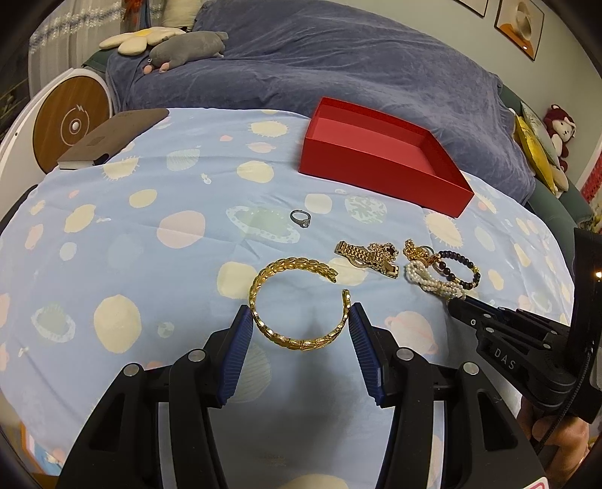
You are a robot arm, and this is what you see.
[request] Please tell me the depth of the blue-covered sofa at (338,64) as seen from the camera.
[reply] around 85.7 cm
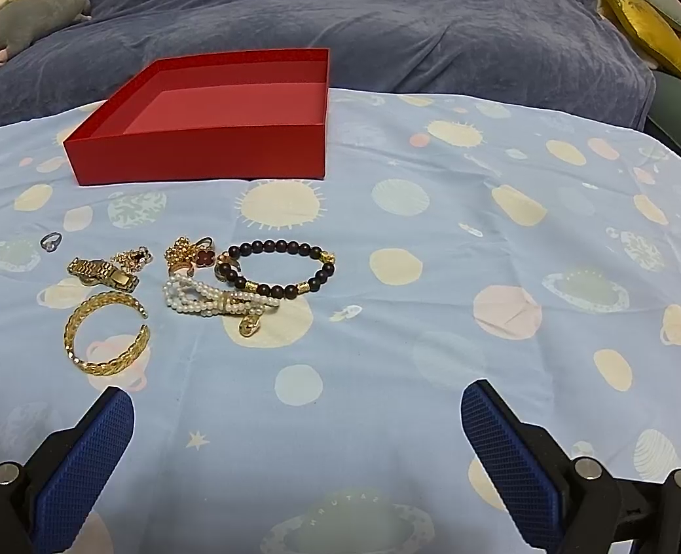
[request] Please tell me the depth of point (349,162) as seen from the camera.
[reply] around 34.7 cm
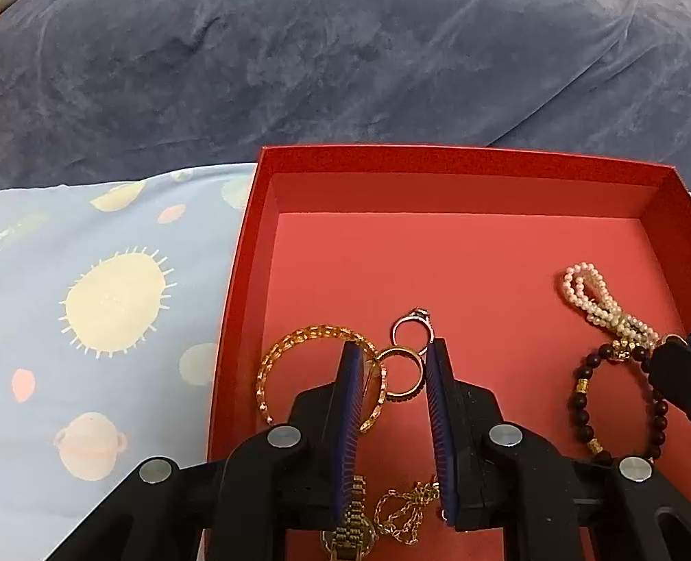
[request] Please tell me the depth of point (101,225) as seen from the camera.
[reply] around 23.3 cm
